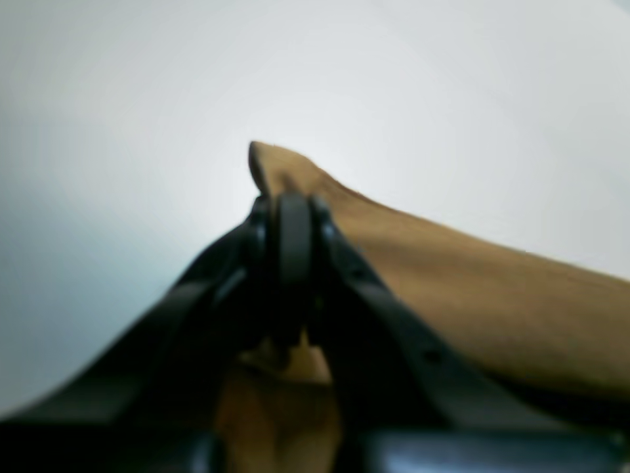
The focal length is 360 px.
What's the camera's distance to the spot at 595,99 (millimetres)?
approx. 326mm
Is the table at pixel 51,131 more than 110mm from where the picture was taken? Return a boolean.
true
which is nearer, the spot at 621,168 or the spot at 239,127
the spot at 239,127
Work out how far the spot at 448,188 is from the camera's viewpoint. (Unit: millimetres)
approx. 245mm
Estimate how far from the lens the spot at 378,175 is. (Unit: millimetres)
approx. 235mm
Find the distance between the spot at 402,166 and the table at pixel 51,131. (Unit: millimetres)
approx. 214mm
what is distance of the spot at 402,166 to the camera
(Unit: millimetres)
approx. 242mm
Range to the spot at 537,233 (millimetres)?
approx. 249mm
